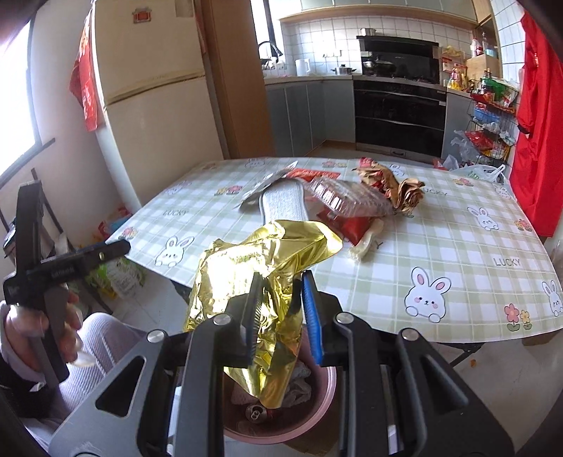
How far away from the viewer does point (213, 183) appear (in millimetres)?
662

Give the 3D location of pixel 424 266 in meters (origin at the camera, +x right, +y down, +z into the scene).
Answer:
(0.236, 0.069, 0.298)

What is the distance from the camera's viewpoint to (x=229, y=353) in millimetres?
65

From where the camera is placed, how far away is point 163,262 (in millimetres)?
393

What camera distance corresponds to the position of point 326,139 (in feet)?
7.12

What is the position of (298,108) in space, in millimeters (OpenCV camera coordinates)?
(130, -929, 1543)

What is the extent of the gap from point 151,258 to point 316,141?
1906 mm

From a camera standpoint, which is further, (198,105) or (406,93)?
(406,93)

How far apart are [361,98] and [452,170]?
43.72 inches

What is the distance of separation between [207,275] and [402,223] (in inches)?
15.23

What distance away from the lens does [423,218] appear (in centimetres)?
39.3

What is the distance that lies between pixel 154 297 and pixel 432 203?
3.909ft

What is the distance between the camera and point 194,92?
74.3cm

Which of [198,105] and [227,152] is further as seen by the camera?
[227,152]

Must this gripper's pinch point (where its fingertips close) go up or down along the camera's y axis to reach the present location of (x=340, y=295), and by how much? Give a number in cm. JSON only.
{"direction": "down", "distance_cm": 6.4}

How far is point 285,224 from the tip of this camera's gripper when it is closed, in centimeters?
4.6

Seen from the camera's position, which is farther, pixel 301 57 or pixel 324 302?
pixel 301 57

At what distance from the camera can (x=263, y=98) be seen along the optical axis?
104.3 cm

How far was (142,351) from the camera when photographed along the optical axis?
5.3cm

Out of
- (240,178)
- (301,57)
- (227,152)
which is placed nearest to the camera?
(240,178)

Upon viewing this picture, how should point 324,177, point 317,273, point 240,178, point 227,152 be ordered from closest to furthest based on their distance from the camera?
point 317,273
point 324,177
point 240,178
point 227,152

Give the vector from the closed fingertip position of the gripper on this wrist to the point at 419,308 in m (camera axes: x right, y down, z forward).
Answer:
(0.194, 0.081, 0.115)

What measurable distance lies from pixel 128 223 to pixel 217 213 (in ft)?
1.06

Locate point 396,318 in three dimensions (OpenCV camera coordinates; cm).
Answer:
(15.4, 12.5, 24.2)

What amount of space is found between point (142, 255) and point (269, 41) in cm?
212.3

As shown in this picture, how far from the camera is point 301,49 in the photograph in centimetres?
207.1

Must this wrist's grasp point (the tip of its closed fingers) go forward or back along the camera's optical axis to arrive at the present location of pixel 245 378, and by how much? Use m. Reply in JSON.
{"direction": "back", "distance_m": 0.036}
